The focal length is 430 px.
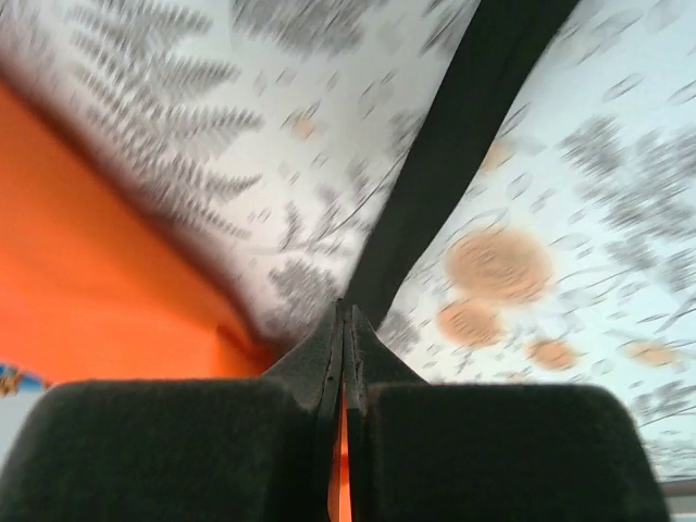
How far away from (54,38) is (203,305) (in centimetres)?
14.4

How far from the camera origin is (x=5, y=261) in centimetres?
20.6

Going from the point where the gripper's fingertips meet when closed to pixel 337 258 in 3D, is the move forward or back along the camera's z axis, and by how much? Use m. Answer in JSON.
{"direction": "forward", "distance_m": 0.059}

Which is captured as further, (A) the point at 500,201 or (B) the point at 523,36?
(A) the point at 500,201

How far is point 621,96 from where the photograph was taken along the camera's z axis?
0.366 ft

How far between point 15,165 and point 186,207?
76mm

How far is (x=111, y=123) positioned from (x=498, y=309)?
0.672ft

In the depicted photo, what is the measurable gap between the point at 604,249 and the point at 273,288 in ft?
0.56

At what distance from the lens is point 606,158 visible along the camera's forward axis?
124 millimetres

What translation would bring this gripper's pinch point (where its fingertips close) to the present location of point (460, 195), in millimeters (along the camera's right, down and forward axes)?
(41, -42, 4)

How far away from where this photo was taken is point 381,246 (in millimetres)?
186

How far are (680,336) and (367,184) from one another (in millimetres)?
129

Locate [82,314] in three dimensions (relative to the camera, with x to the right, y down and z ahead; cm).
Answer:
(-14.6, 3.0, 23.0)

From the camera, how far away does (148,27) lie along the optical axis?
0.527 feet

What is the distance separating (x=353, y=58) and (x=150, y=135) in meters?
0.12

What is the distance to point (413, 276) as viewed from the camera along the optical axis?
0.636 feet

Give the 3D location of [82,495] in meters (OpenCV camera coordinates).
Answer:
(-0.019, 0.016, 0.029)

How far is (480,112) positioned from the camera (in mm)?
129

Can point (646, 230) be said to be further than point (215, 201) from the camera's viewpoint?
No

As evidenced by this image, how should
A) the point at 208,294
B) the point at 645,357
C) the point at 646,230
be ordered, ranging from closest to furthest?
the point at 646,230, the point at 645,357, the point at 208,294

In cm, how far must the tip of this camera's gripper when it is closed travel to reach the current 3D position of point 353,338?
4.0

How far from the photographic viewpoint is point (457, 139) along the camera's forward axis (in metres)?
0.14

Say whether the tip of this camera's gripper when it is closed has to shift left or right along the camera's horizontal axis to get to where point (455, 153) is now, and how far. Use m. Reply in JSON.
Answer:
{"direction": "right", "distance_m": 0.037}

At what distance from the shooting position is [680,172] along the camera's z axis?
0.387 feet

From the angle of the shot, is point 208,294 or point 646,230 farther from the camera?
point 208,294

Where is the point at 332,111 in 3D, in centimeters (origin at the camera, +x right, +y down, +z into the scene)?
(-0.6, -5.3, 15.2)

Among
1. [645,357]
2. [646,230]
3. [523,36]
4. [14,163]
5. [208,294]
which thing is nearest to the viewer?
[523,36]
